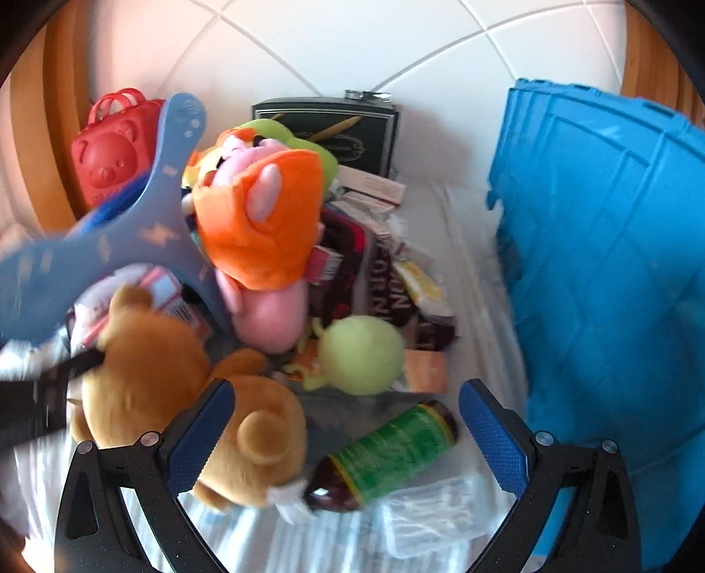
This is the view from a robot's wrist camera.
the black box depth from viewpoint (cm): 41.9
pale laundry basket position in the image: Pale laundry basket not found.
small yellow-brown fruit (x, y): No small yellow-brown fruit in view.
the pale green ball depth estimate (cm): 19.3
green label pixel: 387,453
